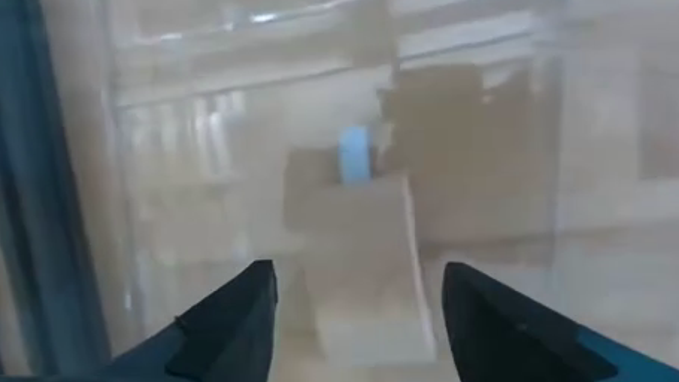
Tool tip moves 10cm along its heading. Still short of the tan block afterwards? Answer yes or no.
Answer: No
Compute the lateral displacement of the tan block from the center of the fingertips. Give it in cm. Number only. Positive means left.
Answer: -0.9
